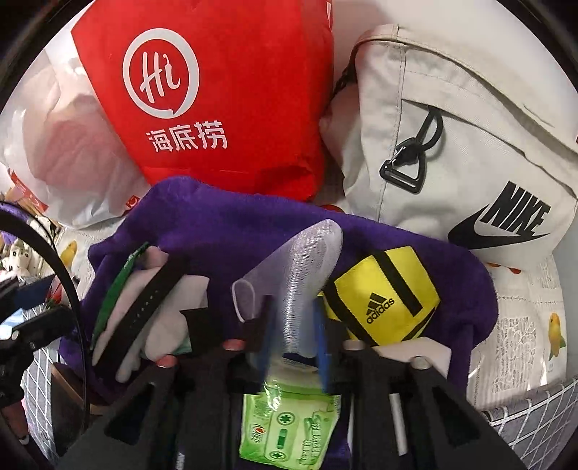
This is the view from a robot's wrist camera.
(1) Checking: how far is the spot at pixel (380,234) from my camera right now? Roughly is fine.
Solution: 16 centimeters.
(2) How much more depth does the spot at pixel (295,193) have than the spot at pixel (466,126)? Roughly is fine.
Solution: 9 centimeters.
(3) How much distance separates the camera from the spot at pixel (368,223)? Roughly is fine.
Solution: 17 centimeters.
(4) how far away is the spot at pixel (361,139) from the camera in this shot
Roughly is fine.
Solution: 16 centimeters.
(5) Distance of the spot at pixel (333,302) from the lens? Roughly is fine.
Solution: 14 centimeters.
(6) How far is the spot at pixel (402,264) from where the picture was taken? Roughly is fine.
Solution: 15 centimeters.
(7) The spot at pixel (295,193) and the spot at pixel (402,264): distance? Roughly is fine.
Solution: 11 centimeters.
